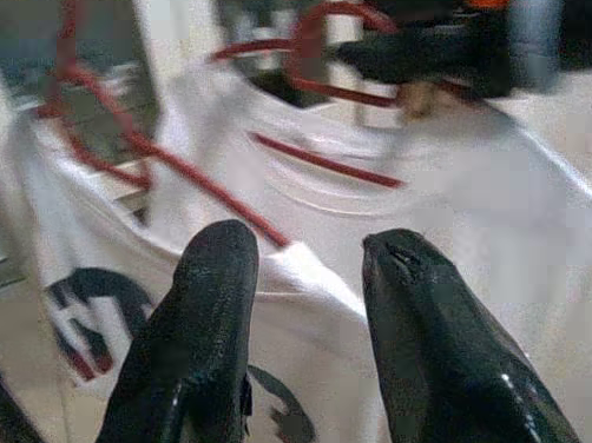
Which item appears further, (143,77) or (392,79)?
(143,77)

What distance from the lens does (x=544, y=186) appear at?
0.292 m

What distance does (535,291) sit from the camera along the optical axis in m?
0.295

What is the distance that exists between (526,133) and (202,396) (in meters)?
0.281

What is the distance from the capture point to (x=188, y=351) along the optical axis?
0.063 m

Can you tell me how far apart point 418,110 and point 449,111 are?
0.019 m

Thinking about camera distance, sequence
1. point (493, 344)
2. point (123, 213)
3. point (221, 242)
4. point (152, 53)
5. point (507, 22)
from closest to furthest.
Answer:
point (493, 344)
point (221, 242)
point (507, 22)
point (123, 213)
point (152, 53)

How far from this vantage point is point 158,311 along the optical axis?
72mm

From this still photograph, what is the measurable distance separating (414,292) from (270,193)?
0.300 metres

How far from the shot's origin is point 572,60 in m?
0.219

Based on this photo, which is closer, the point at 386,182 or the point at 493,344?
the point at 493,344

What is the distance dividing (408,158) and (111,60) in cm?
65.1

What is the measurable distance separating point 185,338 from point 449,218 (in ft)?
0.884

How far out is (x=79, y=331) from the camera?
1.182ft

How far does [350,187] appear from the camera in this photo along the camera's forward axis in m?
0.348

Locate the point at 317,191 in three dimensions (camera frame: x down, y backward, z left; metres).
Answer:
(-0.022, -0.356, -0.016)

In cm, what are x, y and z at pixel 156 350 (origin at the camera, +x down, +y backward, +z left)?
(1.8, -6.5, 1.9)

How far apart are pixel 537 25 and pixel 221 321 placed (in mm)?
211

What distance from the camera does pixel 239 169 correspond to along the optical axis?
37.9cm

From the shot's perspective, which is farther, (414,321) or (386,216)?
(386,216)

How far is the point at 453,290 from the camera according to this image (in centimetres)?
7.3

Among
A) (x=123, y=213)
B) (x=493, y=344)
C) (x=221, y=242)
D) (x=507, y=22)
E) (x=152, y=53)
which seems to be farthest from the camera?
(x=152, y=53)

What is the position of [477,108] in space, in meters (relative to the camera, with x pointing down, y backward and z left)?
(-0.068, -0.297, -0.109)
